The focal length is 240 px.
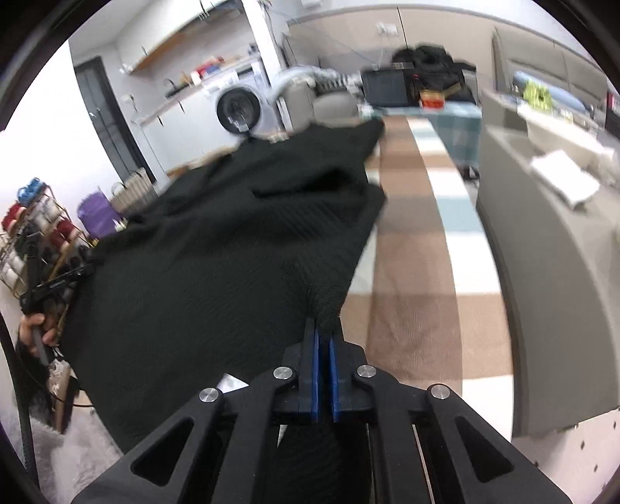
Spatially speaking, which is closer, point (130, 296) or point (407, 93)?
point (130, 296)

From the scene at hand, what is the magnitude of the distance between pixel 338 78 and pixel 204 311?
88.39 inches

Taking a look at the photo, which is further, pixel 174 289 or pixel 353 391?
pixel 174 289

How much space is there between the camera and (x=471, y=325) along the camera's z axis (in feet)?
0.50

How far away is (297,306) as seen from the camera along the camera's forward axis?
0.615ft

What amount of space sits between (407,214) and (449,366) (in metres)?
0.17

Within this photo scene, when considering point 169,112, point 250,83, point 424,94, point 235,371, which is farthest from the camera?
point 169,112

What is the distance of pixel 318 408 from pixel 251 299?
5.88 inches

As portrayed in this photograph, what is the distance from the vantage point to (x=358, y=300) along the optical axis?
195mm

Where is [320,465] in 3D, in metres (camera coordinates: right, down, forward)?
(0.001, 0.122, 0.107)

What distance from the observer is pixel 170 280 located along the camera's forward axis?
0.25 meters

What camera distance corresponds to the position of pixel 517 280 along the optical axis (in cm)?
20.7

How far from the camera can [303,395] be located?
74mm

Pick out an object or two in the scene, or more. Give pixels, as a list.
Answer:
- grey counter (543,252)

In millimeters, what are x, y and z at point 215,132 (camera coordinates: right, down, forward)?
(-1185, -1527, 2220)

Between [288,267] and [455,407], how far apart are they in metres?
0.18

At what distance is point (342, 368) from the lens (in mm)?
87

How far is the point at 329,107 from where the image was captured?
161.1 cm
